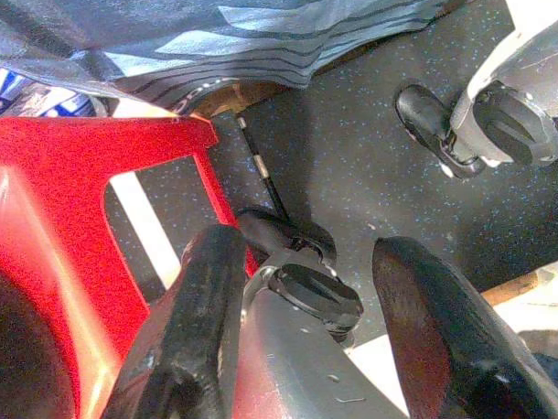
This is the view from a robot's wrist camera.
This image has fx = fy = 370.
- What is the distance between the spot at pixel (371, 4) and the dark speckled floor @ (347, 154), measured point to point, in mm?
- Roughly 360 mm.
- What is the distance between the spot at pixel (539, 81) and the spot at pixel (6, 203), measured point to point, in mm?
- Roughly 365 mm.
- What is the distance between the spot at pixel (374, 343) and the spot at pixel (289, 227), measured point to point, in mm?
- Roughly 289 mm.
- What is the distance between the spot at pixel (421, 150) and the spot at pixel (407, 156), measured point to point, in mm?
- Roughly 26 mm.
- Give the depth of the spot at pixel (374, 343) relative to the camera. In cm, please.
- Roughly 72.3 cm.
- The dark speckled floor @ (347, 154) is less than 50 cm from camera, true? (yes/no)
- No.
